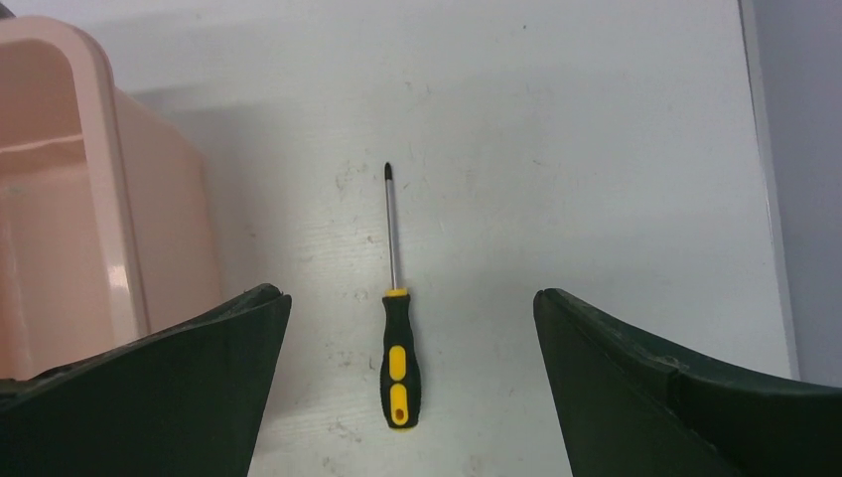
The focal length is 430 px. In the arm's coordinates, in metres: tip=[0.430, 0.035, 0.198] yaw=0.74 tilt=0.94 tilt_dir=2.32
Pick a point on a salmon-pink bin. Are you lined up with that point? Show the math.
Salmon-pink bin: at (109, 270)
Where the gripper would land if lowered straight down: (416, 277)
Gap right in the image ≈ -0.139 m
Gap up in the image ≈ 0.006 m
Image right, in the arm's axes = (cos(yaw), sin(yaw)) = (cos(0.74), sin(0.74)) = (0.738, 0.674)
Image up, in the arm's axes = (-sin(yaw), cos(yaw)) = (-0.674, 0.738)
Move = gap right × image right + gap up × image up = -0.139 × (0.738, 0.674) + 0.006 × (-0.674, 0.738) = (-0.107, -0.089) m
Target = tip + move = (0.430, 0.035) + (-0.107, -0.089) = (0.323, -0.054) m
Distance to move = √((-0.107)² + (-0.089)²) = 0.139 m
Lined up (within 0.02 m)? 0.139 ≥ 0.02, so no
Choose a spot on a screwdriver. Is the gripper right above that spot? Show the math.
Screwdriver: at (398, 372)
Where the gripper would land if lowered straight down: (416, 277)
Gap right in the image ≈ -0.013 m
Gap up in the image ≈ -0.066 m
Image right, in the arm's axes = (cos(yaw), sin(yaw)) = (cos(0.74), sin(0.74)) = (0.738, 0.674)
Image up, in the arm's axes = (-sin(yaw), cos(yaw)) = (-0.674, 0.738)
Move = gap right × image right + gap up × image up = -0.013 × (0.738, 0.674) + (-0.066) × (-0.674, 0.738) = (0.035, -0.057) m
Target = tip + move = (0.430, 0.035) + (0.035, -0.057) = (0.465, -0.022) m
Distance to move = √(0.035² + (-0.057)²) = 0.067 m
Lined up (within 0.02 m)? 0.067 ≥ 0.02, so no
